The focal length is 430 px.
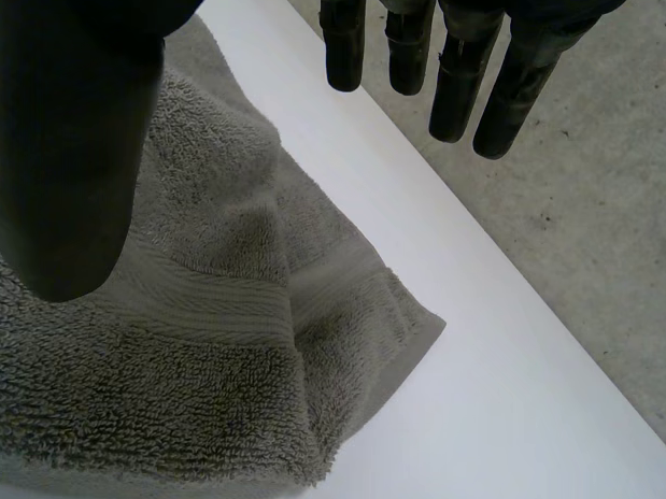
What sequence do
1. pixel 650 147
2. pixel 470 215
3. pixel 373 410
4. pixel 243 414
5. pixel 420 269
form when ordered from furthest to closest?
pixel 470 215
pixel 650 147
pixel 420 269
pixel 373 410
pixel 243 414

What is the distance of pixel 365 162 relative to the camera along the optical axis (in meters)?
0.517

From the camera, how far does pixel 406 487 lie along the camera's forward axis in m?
0.249

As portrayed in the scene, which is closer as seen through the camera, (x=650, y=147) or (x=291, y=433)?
(x=291, y=433)

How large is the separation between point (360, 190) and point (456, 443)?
0.869ft

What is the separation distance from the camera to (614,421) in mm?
498

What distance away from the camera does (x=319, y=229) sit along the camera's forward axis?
318mm

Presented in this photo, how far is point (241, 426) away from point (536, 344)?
1.433ft

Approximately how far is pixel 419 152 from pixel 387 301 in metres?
0.442

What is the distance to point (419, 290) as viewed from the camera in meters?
0.400

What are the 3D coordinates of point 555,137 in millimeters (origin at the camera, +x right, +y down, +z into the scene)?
(305, -154, 581)

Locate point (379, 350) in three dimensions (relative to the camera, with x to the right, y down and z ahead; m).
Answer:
(0.030, 0.066, 0.279)

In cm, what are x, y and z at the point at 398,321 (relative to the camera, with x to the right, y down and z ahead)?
(4.8, 5.2, 31.1)

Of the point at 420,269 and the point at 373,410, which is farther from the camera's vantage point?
the point at 420,269

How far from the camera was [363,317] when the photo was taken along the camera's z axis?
28.3 cm

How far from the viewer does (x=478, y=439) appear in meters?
0.315

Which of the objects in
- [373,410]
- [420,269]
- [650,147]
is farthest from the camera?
[650,147]

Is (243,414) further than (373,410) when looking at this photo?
No

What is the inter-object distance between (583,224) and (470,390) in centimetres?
35.5

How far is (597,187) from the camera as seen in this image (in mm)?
560

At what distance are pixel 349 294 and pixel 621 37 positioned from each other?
0.511m

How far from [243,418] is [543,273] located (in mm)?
565

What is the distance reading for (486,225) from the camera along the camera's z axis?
2.127 ft
